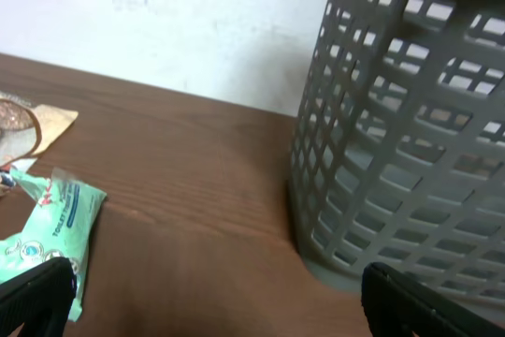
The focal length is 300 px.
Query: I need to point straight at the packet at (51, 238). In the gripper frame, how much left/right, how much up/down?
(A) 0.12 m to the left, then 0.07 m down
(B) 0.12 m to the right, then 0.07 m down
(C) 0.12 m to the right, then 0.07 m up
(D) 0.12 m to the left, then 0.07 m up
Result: A
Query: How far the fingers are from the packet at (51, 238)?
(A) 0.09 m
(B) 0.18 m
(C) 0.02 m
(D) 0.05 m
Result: B
